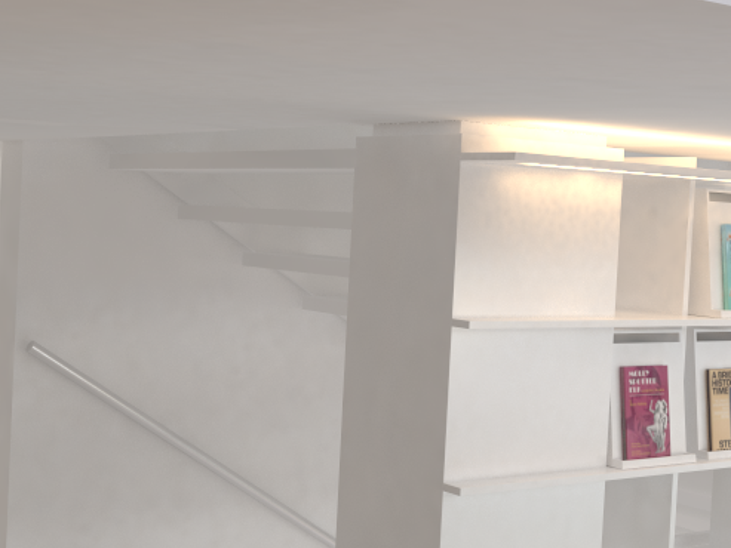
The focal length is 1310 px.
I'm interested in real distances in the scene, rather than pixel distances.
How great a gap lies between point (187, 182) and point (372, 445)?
6.92ft

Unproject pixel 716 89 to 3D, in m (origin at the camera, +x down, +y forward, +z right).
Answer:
(-0.26, 1.88, 0.49)

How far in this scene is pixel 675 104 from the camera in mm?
2126

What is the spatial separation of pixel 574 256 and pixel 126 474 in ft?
7.82

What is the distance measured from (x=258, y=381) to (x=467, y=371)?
7.95ft

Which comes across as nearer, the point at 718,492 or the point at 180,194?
the point at 718,492

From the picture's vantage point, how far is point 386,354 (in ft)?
9.14

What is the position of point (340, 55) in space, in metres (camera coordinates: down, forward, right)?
(-0.28, 1.66, -0.03)

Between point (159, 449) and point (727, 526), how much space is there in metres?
2.10

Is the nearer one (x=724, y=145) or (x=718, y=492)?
(x=724, y=145)

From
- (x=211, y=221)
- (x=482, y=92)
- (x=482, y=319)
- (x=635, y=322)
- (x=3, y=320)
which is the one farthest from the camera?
(x=211, y=221)

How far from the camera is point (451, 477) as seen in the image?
2.65 m

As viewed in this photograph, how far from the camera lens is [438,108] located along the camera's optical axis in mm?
2400

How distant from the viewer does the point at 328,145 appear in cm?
508

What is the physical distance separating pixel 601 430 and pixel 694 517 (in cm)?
263

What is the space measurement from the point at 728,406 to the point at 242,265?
2213mm

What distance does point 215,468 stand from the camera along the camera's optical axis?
15.9 feet

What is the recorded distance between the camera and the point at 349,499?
9.45 feet

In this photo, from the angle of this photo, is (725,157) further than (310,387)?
No

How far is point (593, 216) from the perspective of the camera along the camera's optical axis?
112 inches

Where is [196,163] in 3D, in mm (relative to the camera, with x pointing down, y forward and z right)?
(-341, 4030, -522)

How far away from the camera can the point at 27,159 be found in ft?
14.3

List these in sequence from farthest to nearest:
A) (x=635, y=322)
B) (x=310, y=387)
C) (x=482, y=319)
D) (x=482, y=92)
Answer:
(x=310, y=387)
(x=635, y=322)
(x=482, y=319)
(x=482, y=92)
